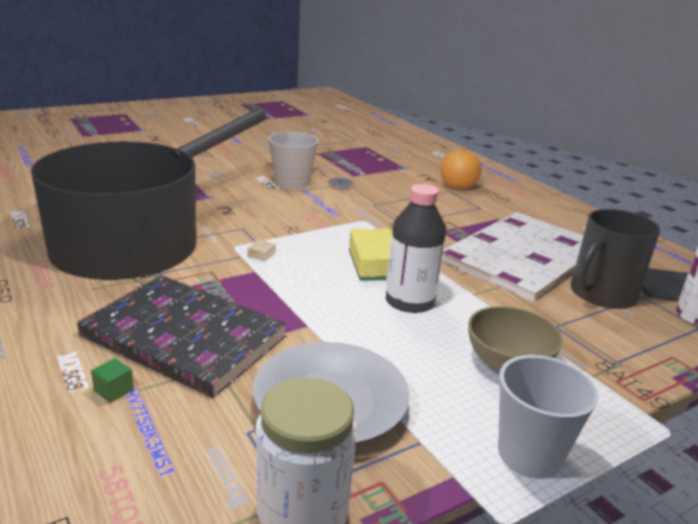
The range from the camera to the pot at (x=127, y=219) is 74.7cm.
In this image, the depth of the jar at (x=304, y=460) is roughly 42.8cm.
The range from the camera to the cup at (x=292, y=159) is 105.3cm.
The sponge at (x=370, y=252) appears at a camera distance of 81.6cm.
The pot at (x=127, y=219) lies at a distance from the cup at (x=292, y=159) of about 36.9cm.
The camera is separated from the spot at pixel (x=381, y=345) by 69.6cm.
